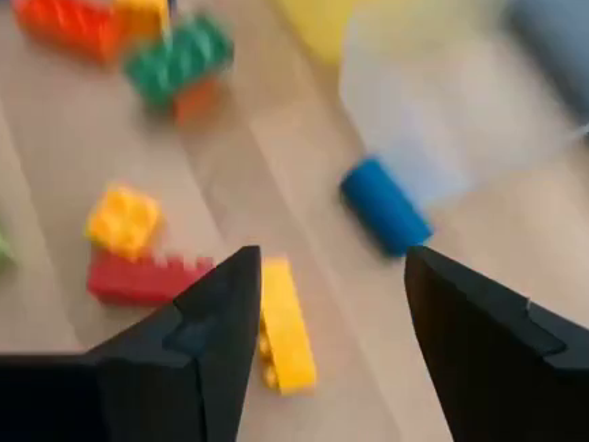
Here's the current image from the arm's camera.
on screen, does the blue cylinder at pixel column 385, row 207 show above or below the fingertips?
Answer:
above
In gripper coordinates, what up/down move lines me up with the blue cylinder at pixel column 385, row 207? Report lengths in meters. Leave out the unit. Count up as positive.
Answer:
-0.043
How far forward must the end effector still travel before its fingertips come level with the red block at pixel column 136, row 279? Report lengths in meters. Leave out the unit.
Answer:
0.099
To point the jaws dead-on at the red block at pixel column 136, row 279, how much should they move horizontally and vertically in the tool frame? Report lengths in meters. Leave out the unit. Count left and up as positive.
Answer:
(0.090, -0.062)
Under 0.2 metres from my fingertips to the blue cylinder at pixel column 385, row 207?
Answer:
yes
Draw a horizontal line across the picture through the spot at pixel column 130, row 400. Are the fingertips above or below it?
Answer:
above
